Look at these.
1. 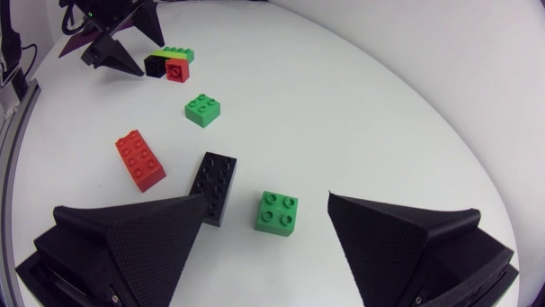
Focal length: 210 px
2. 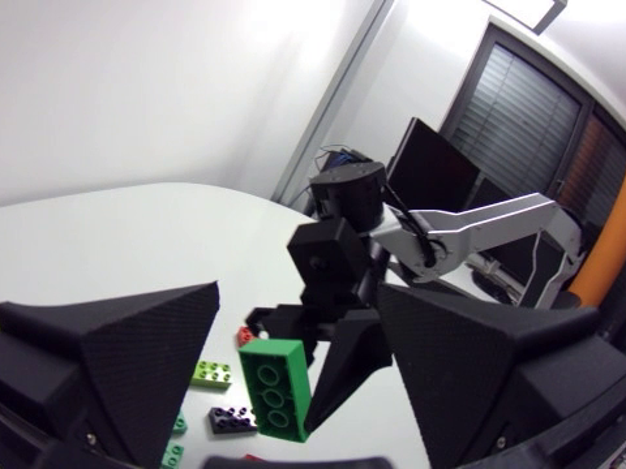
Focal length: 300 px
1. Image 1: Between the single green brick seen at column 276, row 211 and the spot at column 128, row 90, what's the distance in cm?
28.4 centimetres
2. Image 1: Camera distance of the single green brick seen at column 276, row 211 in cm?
16.8 centimetres
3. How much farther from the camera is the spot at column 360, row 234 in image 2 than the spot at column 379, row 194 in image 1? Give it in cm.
5.1 centimetres
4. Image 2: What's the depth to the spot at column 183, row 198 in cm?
73.8 centimetres
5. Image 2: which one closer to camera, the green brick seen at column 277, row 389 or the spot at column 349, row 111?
the green brick seen at column 277, row 389
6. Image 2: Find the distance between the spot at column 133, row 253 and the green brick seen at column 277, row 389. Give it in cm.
44.8 centimetres
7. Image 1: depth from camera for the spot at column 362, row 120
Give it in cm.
29.9 centimetres
